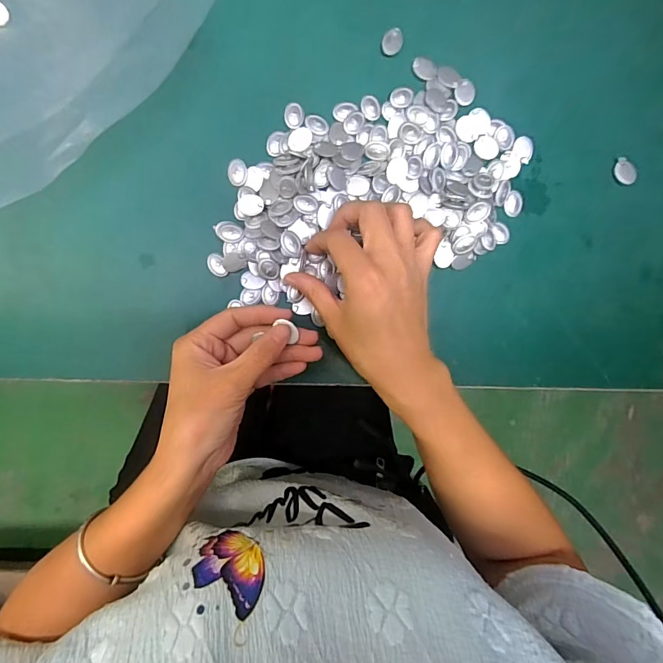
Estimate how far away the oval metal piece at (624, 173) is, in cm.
33.2
